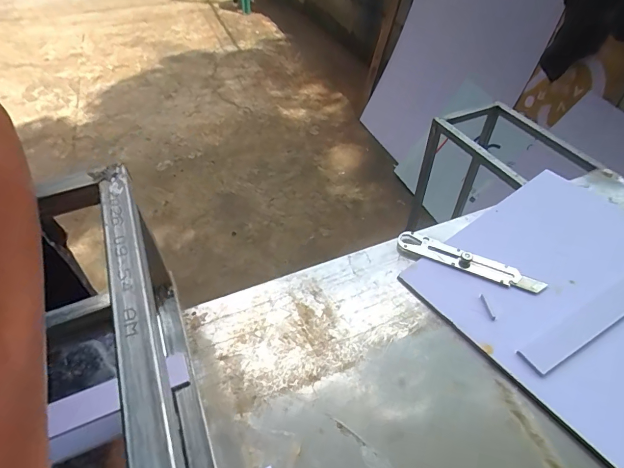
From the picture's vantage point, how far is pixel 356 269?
430 millimetres

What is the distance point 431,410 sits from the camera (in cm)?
33.0

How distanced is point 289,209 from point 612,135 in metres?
1.07

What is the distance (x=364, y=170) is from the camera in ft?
5.54

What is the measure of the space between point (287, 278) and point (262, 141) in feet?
5.02

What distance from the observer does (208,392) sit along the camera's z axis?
1.153 feet

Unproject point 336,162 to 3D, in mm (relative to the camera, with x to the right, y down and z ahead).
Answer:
(109, -316, 1732)

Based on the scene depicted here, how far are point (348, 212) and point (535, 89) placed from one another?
2.487 ft

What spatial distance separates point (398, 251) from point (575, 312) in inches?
7.24

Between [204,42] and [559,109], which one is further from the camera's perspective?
[204,42]

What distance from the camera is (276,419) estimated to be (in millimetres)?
334

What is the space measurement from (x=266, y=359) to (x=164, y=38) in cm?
270.7

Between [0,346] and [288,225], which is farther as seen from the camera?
[288,225]

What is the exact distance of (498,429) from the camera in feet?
1.03

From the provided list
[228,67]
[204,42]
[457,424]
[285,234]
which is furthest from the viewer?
[204,42]

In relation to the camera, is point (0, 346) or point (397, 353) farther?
point (397, 353)

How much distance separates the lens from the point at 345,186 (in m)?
1.65

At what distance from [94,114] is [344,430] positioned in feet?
7.25

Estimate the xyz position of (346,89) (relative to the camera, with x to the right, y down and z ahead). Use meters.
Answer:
(0.236, -0.974, 2.638)

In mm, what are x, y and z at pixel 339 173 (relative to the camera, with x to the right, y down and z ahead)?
(121, -261, 1684)

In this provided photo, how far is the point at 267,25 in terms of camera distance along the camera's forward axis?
2597 mm

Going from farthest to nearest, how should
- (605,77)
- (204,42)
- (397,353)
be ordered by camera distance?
(204,42)
(605,77)
(397,353)

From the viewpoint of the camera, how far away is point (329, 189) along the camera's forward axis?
1657 millimetres
